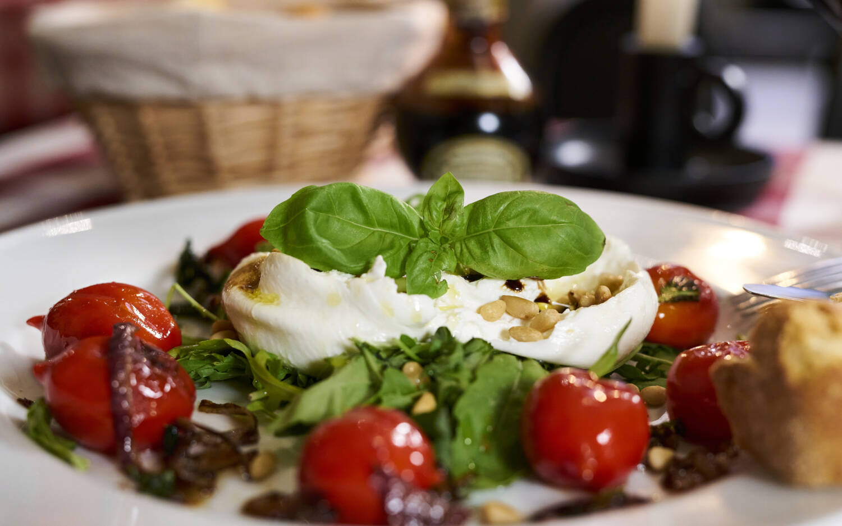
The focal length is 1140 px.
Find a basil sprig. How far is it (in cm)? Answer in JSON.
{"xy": [434, 234], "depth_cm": 26.3}
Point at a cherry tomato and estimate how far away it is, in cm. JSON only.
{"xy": [94, 394], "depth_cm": 22.9}
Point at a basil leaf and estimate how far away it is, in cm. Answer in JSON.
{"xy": [344, 228], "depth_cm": 25.6}
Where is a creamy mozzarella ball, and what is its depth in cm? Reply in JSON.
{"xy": [387, 314], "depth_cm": 25.0}
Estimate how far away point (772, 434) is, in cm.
21.4
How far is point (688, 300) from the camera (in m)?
0.282
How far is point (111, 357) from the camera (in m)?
0.231
